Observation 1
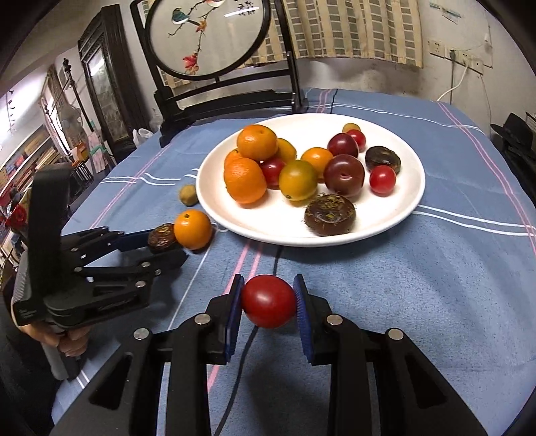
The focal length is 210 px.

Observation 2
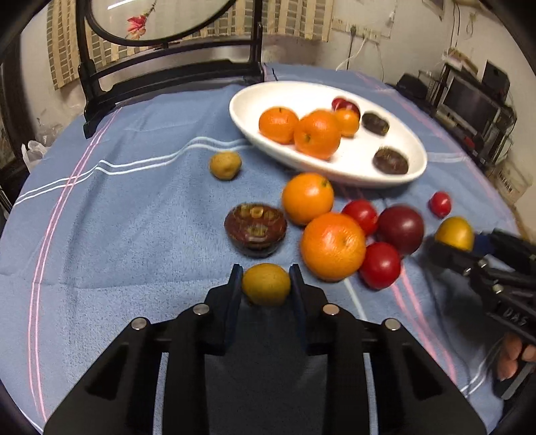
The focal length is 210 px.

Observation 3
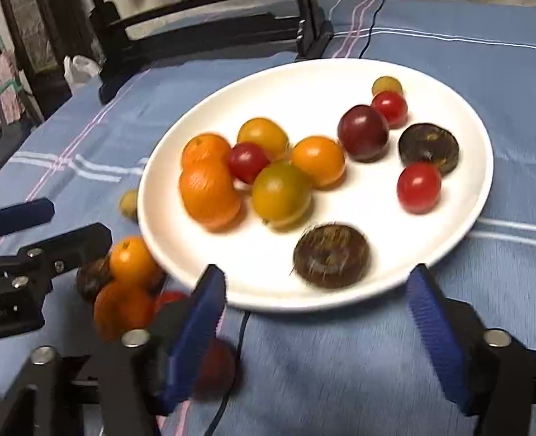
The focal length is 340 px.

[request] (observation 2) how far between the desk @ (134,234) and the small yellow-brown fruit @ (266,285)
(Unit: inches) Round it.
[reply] 4 in.
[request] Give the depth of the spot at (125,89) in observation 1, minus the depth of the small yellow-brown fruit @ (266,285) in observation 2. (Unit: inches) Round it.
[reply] 33 in.
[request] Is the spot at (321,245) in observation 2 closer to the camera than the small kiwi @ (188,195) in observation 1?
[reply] Yes.
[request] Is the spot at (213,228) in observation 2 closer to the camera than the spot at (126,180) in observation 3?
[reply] Yes.
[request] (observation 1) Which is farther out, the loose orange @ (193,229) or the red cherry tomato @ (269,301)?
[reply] The loose orange.
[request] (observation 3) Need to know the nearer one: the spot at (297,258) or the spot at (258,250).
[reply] The spot at (297,258).
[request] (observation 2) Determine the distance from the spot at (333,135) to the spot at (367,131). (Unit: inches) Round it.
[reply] 5 in.
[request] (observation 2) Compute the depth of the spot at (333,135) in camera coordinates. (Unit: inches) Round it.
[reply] 7 in.
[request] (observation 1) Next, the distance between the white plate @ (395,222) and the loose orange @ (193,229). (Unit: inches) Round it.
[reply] 6 in.
